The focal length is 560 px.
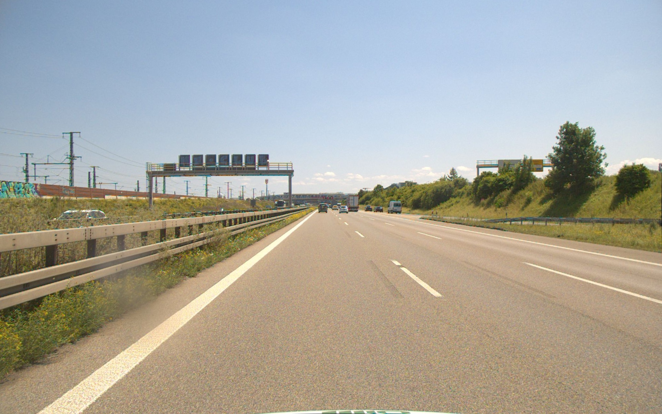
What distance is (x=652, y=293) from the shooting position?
33.5ft

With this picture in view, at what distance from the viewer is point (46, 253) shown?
7599 mm

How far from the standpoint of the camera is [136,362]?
17.8 ft

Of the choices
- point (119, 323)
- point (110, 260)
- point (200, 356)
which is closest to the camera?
point (200, 356)

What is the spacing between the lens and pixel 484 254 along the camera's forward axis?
17814 millimetres

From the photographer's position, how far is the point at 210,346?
6018 millimetres

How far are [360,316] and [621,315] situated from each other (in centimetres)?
378

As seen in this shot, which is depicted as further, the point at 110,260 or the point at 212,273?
the point at 212,273

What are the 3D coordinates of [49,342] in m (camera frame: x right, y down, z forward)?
(-2.81, 1.29, 5.45)

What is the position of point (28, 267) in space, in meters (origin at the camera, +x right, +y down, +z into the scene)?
(-4.04, 0.80, 7.29)

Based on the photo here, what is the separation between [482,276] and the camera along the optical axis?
1232 centimetres

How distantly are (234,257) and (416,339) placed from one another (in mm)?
10346

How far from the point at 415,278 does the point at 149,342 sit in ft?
22.1

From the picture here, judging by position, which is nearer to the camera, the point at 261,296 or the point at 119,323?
the point at 119,323

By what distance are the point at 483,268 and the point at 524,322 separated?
249 inches

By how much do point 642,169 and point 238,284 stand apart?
53547 millimetres

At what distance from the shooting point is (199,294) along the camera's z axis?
31.2 ft

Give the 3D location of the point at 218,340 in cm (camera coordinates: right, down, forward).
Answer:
(-133, 147, 628)

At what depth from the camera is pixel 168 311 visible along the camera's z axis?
7.90m

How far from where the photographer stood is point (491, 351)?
590 centimetres

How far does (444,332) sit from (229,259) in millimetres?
9606

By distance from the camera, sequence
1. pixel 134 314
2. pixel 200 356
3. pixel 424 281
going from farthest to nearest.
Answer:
1. pixel 424 281
2. pixel 134 314
3. pixel 200 356
